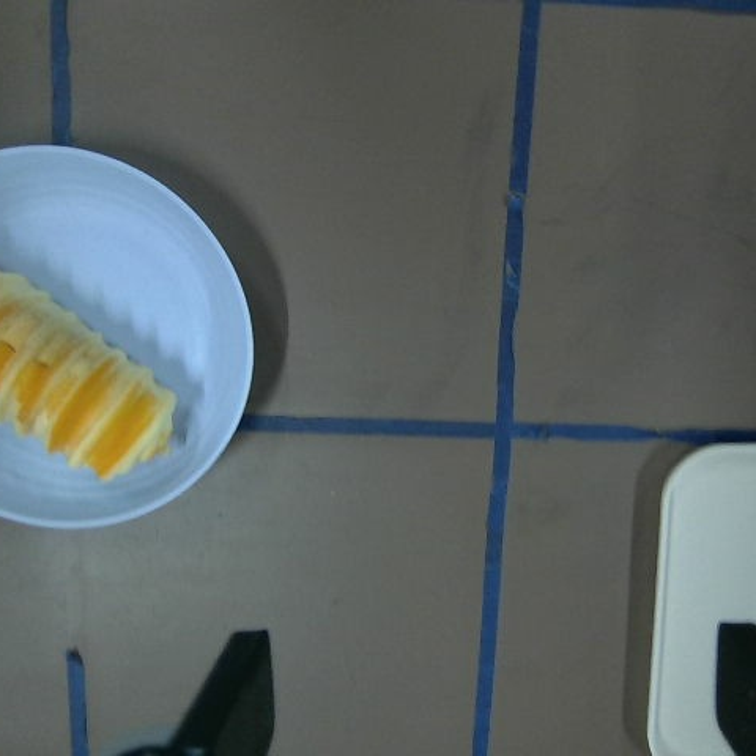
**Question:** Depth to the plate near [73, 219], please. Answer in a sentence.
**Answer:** It's roughly 38.7 cm from the lens.

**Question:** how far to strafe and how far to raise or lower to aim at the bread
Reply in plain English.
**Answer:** Needs 22.1 cm to the left and 5.2 cm up to point at the bread.

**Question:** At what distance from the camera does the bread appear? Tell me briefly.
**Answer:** 35.9 cm from the camera.

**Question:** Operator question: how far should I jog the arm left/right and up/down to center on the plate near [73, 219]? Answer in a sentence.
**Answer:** Move the gripper 20.6 cm to the left and 12.1 cm up.

